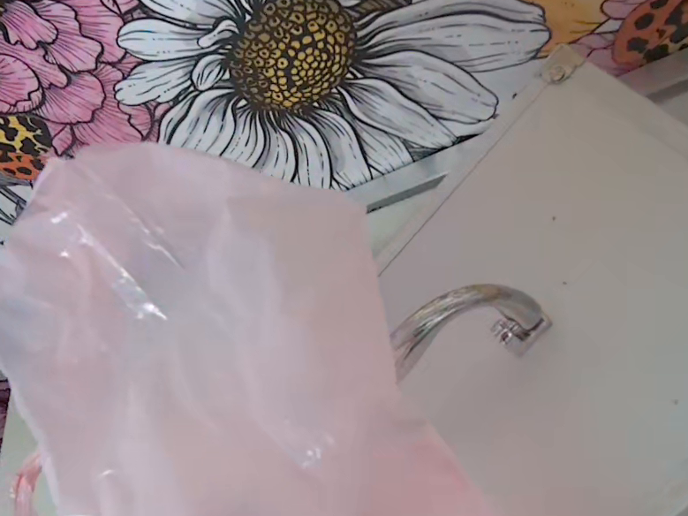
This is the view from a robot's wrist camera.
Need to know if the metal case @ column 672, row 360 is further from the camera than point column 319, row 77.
No.
